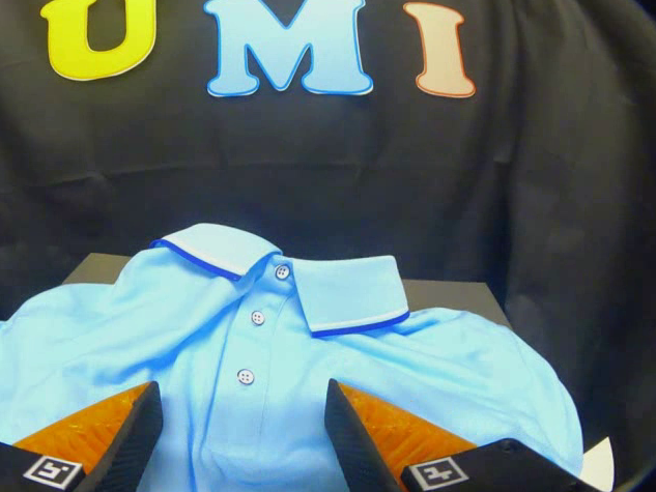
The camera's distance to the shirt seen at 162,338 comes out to 141 mm.
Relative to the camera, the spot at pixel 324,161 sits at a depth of 706 mm.
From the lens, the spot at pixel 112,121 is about 585 mm away.
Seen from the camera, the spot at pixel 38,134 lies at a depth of 518 mm.
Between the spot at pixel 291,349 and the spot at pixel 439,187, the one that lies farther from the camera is the spot at pixel 439,187.
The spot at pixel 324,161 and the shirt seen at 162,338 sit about 628 mm from each other.
